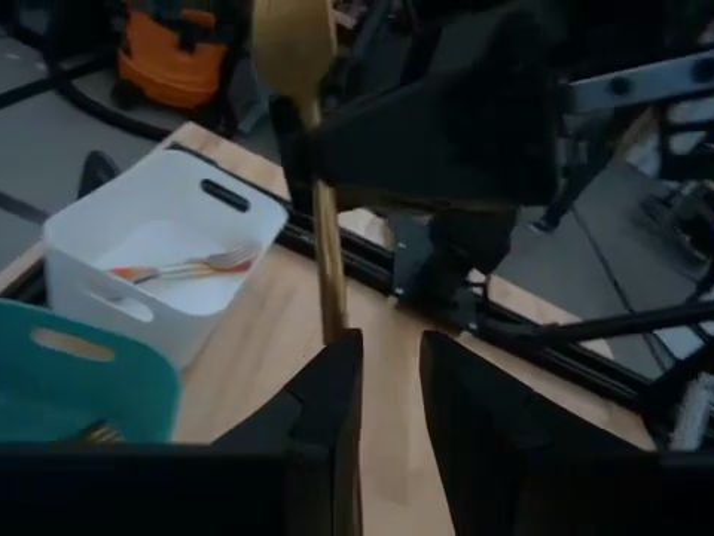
Against the white bin at pixel <155, 218>, in depth from the camera, the teal bin at pixel <20, 374> is closer.
To line up with the white bin at pixel <155, 218>, the gripper should sidestep left.
For the teal bin at pixel <20, 374> versus the white bin at pixel <155, 218> in the camera frame, the vertical direction is down.
With respect to the teal bin at pixel <20, 374>, the white bin at pixel <155, 218> is positioned to the right in the frame.
